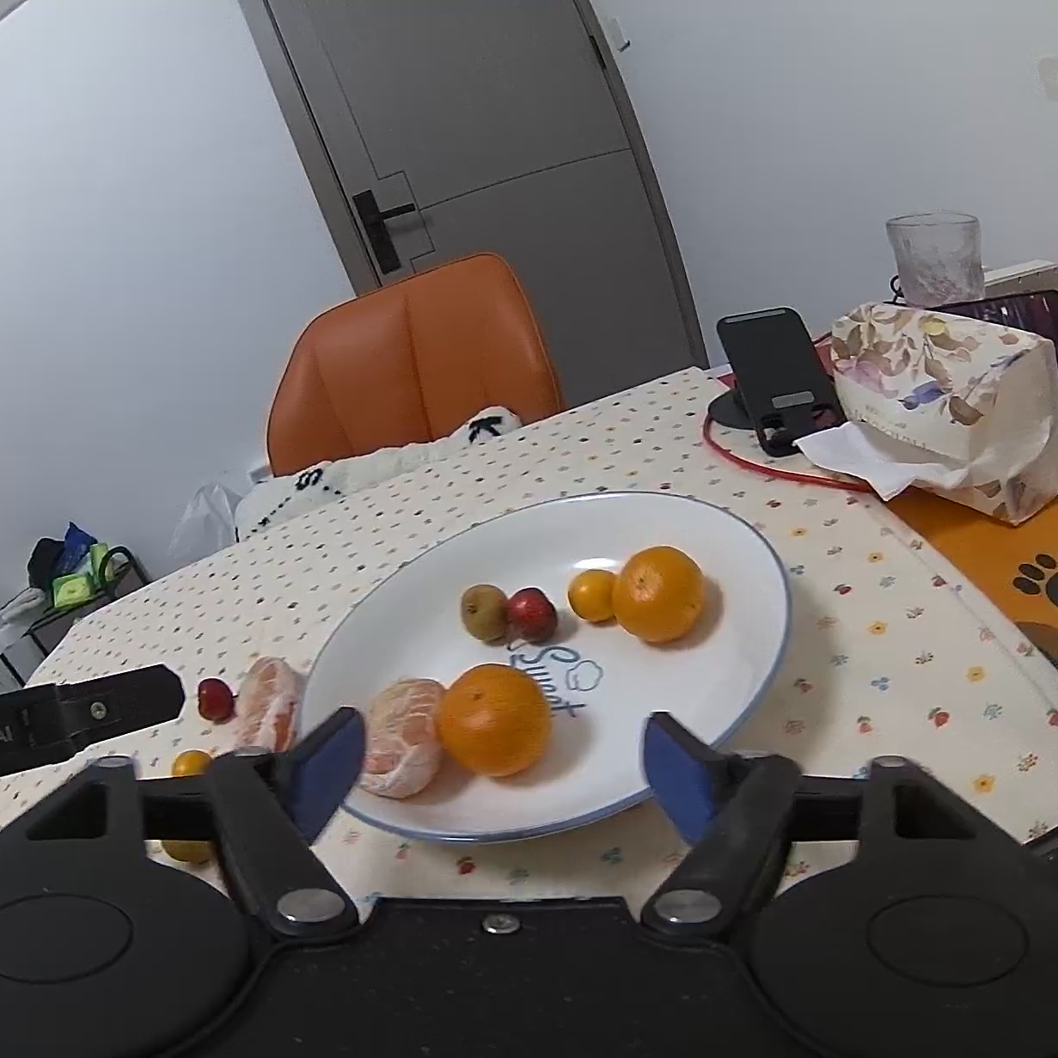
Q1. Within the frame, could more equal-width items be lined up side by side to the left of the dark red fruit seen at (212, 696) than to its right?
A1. no

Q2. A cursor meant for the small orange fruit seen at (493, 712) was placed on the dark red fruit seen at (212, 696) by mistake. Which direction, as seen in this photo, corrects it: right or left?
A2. right

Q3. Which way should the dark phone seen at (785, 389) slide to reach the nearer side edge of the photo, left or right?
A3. right

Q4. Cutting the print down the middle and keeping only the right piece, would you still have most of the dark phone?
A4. yes

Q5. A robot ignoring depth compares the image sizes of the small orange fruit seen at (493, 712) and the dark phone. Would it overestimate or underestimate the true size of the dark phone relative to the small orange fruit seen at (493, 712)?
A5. underestimate

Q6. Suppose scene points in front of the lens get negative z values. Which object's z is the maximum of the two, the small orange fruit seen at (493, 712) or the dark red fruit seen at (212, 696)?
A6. the small orange fruit

